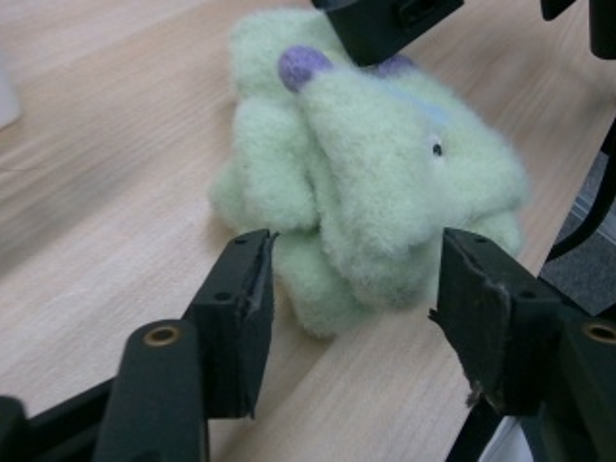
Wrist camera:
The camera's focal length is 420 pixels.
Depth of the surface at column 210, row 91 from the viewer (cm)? Roughly 17.0 cm
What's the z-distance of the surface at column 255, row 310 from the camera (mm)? Roughly 76 mm
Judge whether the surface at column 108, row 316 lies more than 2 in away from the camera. Yes
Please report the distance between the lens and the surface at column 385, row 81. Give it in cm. Roughly 13.5 cm
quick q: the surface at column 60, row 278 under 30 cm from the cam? Yes
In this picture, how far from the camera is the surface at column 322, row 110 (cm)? Roughly 11.1 cm
